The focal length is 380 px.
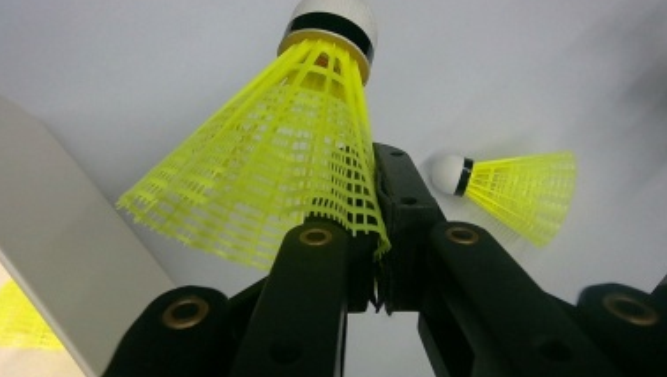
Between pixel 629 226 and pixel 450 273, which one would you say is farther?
pixel 629 226

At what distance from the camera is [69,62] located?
0.258 meters

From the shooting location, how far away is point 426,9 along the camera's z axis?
0.299 meters

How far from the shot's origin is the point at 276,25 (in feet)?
0.922

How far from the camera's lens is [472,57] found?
0.971 feet

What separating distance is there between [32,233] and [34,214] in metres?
0.014

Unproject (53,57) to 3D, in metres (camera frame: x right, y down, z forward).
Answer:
(-0.186, -0.088, 0.257)

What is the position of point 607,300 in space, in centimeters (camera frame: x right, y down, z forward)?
(4.5, 1.9, 6.2)

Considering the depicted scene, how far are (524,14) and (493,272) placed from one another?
317 millimetres

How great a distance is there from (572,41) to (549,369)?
34.4 cm

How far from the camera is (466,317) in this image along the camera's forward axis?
0.202 ft

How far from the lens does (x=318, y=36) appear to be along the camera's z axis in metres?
0.114

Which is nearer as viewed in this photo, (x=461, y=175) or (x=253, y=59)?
(x=461, y=175)

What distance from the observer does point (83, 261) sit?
0.138 metres

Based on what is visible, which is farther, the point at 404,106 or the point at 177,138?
the point at 404,106

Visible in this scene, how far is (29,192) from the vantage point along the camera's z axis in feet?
0.457

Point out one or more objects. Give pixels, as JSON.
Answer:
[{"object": "yellow shuttlecock", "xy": [274, 177]}]

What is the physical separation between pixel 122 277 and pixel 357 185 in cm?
12.2
